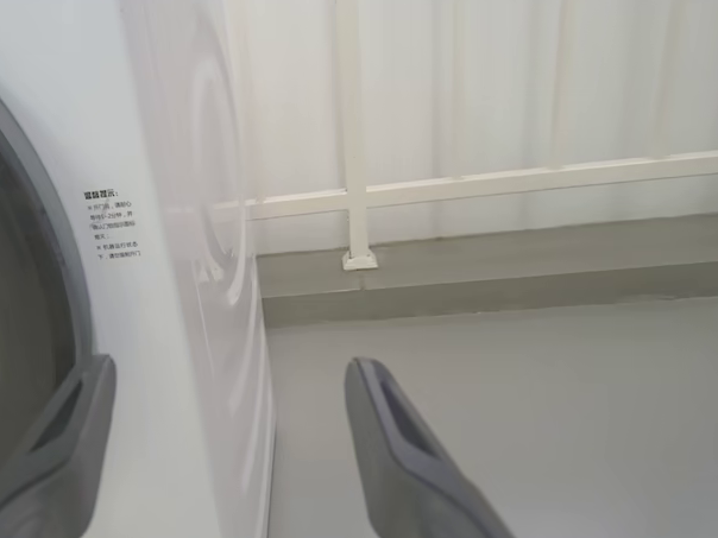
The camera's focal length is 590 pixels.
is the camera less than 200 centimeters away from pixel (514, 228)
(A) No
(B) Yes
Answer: B
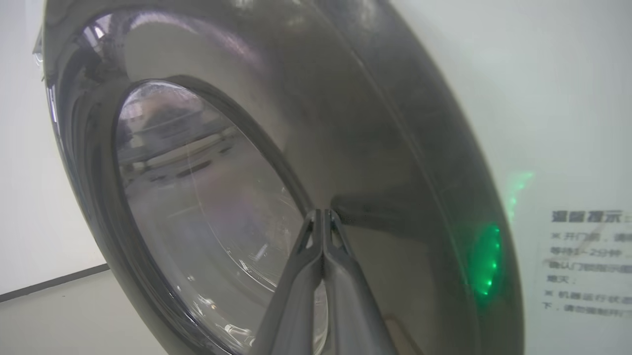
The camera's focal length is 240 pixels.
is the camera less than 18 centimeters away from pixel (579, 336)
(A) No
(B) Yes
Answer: B
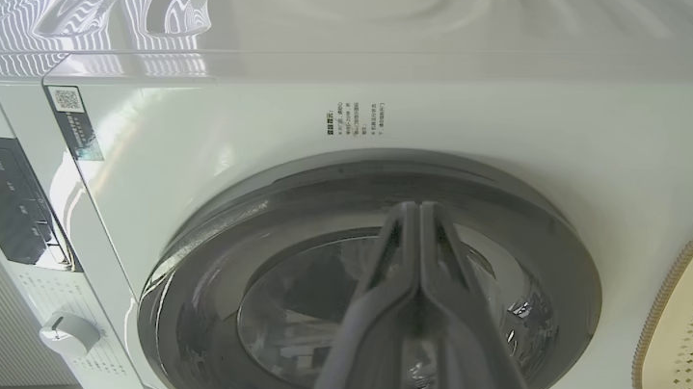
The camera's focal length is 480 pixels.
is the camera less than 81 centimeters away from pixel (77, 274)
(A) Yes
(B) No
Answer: A
